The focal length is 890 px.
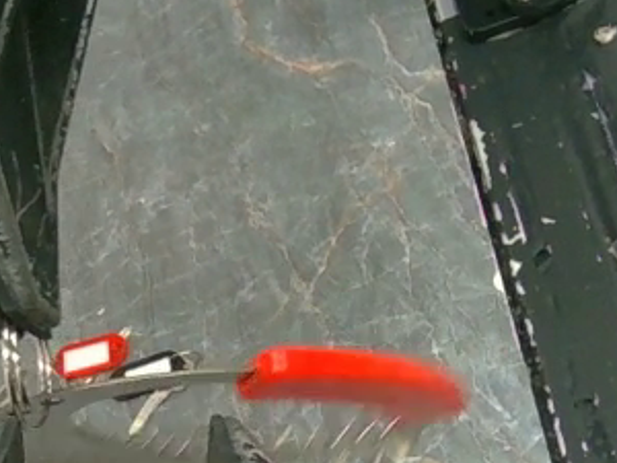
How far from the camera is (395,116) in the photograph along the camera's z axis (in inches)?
21.16

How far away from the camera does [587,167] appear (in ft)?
1.58

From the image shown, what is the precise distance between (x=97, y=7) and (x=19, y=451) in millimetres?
605

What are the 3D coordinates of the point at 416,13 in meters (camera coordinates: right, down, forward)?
(0.060, -0.129, 0.574)

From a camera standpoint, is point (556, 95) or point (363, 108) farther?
point (363, 108)

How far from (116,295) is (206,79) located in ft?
0.54

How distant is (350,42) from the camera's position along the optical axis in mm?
578

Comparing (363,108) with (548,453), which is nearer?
(548,453)

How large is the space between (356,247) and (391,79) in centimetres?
11.3

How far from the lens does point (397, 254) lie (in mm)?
489

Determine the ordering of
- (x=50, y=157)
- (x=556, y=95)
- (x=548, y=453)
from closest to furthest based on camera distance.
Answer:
(x=50, y=157) < (x=548, y=453) < (x=556, y=95)

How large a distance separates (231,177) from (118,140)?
9.9 cm

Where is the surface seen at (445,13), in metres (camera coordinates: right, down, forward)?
(0.076, -0.126, 0.566)

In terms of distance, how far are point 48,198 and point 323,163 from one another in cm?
39.4

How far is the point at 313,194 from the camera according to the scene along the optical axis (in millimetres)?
526

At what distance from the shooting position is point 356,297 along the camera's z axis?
48.2 cm

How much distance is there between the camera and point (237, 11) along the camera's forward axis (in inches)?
24.69

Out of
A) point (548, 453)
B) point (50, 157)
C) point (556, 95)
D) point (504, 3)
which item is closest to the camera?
point (50, 157)

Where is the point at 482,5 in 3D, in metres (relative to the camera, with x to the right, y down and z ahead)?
(0.093, -0.126, 0.548)

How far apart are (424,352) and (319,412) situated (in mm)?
59

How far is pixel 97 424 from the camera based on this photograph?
1.598 ft

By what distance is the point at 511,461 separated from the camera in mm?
414
